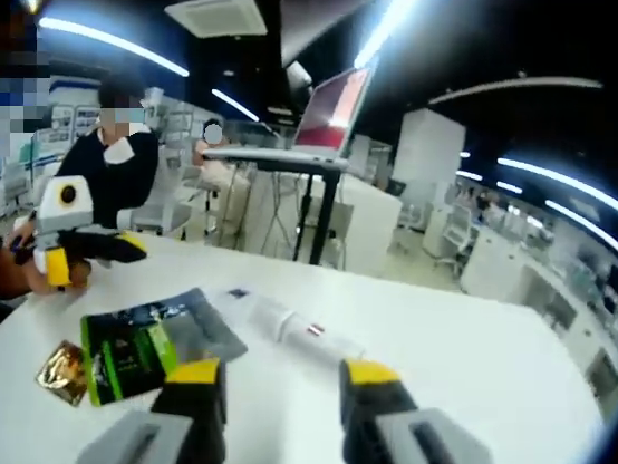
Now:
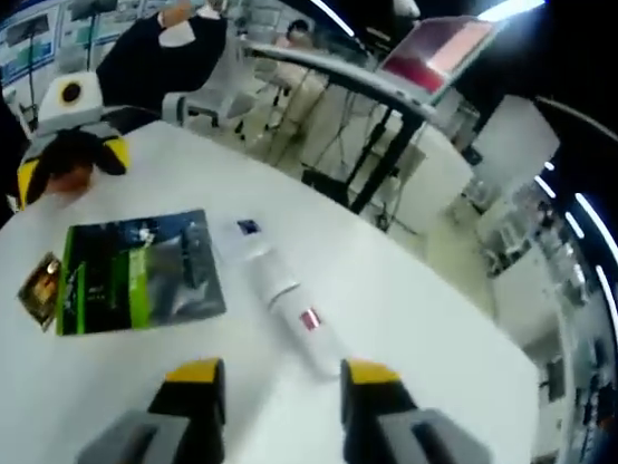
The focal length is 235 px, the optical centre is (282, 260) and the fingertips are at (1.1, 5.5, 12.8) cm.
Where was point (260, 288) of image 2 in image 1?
[267, 329]
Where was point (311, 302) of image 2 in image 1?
[312, 322]
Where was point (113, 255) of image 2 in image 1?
[133, 333]
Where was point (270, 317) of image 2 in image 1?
[284, 345]
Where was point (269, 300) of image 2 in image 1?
[278, 331]
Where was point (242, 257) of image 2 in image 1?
[243, 313]
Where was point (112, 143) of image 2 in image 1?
[122, 237]
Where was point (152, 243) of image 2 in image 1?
[165, 319]
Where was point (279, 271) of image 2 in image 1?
[278, 310]
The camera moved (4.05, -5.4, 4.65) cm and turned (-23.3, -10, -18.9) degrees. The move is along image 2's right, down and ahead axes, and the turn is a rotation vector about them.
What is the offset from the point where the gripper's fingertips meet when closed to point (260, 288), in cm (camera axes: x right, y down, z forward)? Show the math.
In image 1: (267, 329)
Lens distortion: small
Without the rotation = (267, 329) rotated by (23.3, 10, 18.9) degrees = (302, 231)
Disparity in y = 231 - 288 = -57 px
Pixels from centre = 231 - 260 = -29 px
Depth = (focal length * move down - pixels from centre * move ahead) / disparity = (235 * (-5.4) - (-29) * 4.65) / (-57) = (-1269 - (-134.85)) / (-57) = -1134.15 / (-57) = 19.9 cm
Right of the camera = (x - centre x) * depth / focal length = (260 - 282) * 19.9 / 235 = -1.9 cm
Down from the camera = (y - centre y) * depth / focal length = (288 - 260) * 19.9 / 235 = 2.4 cm
Offset = (right, down, depth) - fingertips = (-1.9, 2.4, 19.9) - (1.1, 5.5, 12.8) = (-3.0, -3.1, 7.1) cm
Between the fingers? no
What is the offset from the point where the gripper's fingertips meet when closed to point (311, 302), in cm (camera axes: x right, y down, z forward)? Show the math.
In image 1: (312, 322)
Lens distortion: small
Without the rotation = (312, 322) rotated by (23.3, 10, 18.9) degrees = (347, 240)
Disparity in y = 240 - 302 = -62 px
Pixels from centre = 240 - 260 = -20 px
Depth = (focal length * move down - pixels from centre * move ahead) / disparity = (235 * (-5.4) - (-20) * 4.65) / (-62) = (-1269 - (-93)) / (-62) = -1176 / (-62) = 19.0 cm
Right of the camera = (x - centre x) * depth / focal length = (311 - 282) * 19.0 / 235 = 2.3 cm
Down from the camera = (y - centre y) * depth / focal length = (302 - 260) * 19.0 / 235 = 3.4 cm
Offset = (right, down, depth) - fingertips = (2.3, 3.4, 19.0) - (1.1, 5.5, 12.8) = (1.2, -2.1, 6.2) cm
Between the fingers? no
